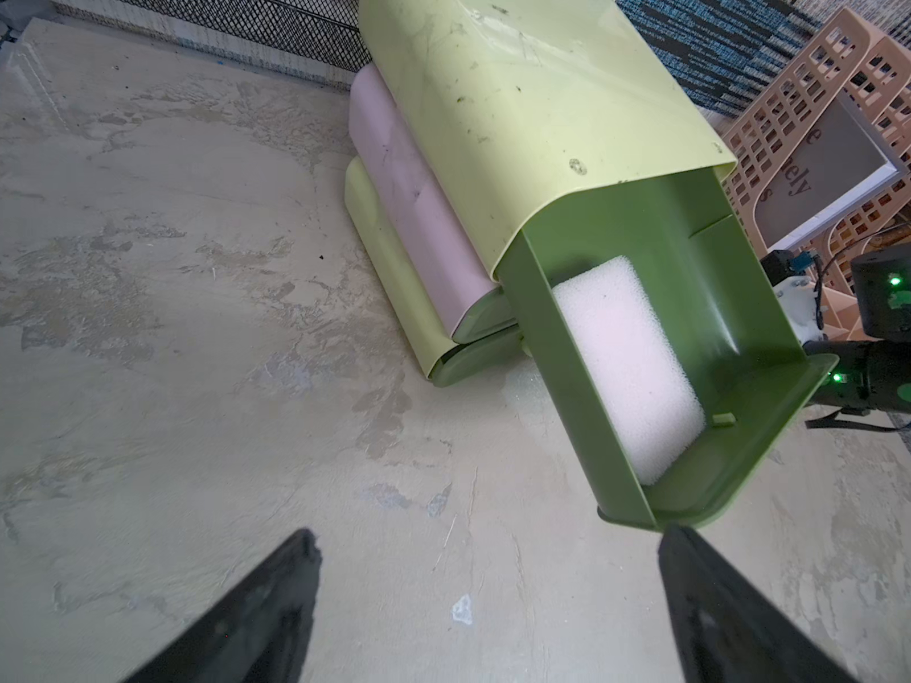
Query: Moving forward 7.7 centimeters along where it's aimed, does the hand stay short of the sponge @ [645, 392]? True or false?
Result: True.
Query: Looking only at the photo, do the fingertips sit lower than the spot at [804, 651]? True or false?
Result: False.
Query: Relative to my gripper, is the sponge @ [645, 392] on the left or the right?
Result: Right.
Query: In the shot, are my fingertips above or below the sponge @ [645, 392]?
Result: Below.
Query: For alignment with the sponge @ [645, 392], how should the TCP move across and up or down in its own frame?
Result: Right 8.4 centimeters, down 3.7 centimeters.
